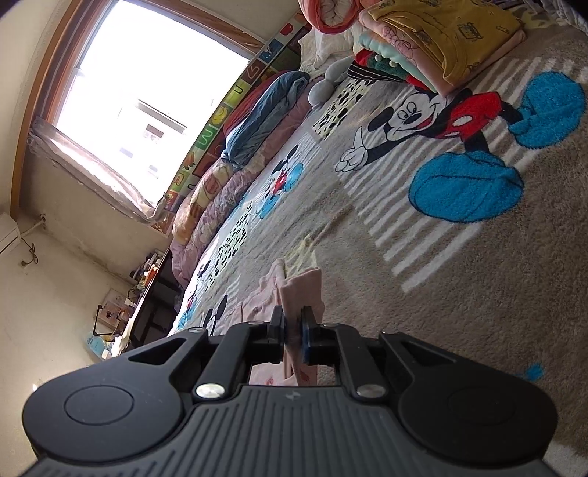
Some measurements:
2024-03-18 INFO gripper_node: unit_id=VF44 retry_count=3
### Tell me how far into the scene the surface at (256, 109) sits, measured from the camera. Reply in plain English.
The surface at (256, 109) is at a depth of 1196 millimeters.

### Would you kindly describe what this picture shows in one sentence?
A dark gripper reaches over a grey blanket with cartoon mouse designs, with a pale pink cloth by its fingertips, folded fabrics along the far side and a bright window behind.

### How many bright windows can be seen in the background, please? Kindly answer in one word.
One

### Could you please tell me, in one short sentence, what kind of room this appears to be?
It appears to be a bedroom.

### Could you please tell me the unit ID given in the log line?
The unit ID is VF44.

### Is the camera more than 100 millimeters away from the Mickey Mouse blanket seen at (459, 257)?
Yes.

